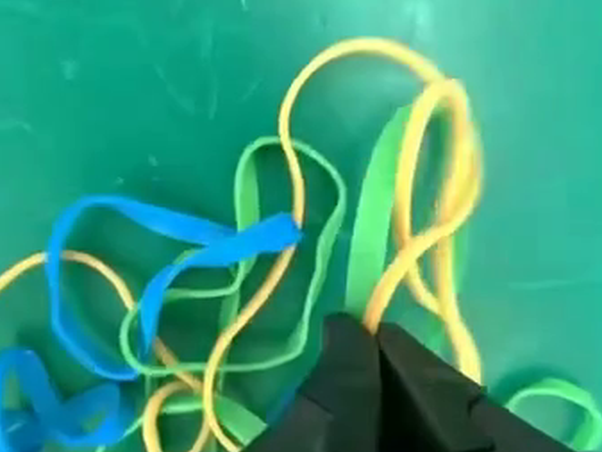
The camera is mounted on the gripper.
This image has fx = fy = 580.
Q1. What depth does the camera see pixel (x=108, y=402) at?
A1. 13.9 cm.

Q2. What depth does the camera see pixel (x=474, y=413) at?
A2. 6.9 cm.

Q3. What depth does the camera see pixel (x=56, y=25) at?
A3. 13.0 cm.

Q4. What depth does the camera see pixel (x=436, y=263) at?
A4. 13.7 cm.

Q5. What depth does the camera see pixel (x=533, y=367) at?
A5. 14.8 cm.

